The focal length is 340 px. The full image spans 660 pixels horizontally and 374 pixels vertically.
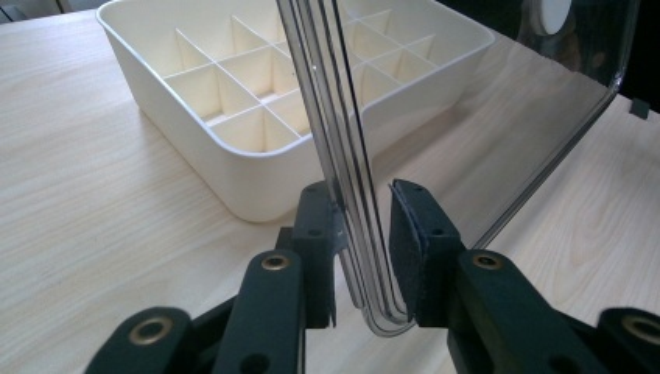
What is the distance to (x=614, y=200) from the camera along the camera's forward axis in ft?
1.034

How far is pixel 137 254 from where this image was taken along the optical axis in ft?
0.697

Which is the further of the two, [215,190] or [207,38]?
[207,38]

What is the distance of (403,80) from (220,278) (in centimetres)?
26.1

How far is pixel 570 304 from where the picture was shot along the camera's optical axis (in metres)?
0.238

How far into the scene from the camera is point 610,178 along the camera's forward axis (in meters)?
0.335

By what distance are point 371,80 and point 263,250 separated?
182 millimetres

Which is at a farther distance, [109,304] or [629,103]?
[629,103]

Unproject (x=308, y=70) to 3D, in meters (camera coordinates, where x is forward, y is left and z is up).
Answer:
(0.073, 0.005, 0.025)

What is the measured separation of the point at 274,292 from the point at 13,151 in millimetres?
293

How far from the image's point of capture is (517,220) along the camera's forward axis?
28.0 centimetres

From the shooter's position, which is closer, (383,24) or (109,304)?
(109,304)

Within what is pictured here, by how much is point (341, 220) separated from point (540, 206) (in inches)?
10.88

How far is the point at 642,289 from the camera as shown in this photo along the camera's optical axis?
255 millimetres

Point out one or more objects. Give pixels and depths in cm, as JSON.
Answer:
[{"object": "box", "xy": [235, 117], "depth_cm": 23.4}]

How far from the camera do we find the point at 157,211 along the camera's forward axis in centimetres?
23.4

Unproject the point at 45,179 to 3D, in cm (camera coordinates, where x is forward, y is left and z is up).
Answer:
(23.6, 20.0, 0.5)

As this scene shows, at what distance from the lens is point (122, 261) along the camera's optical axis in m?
0.209
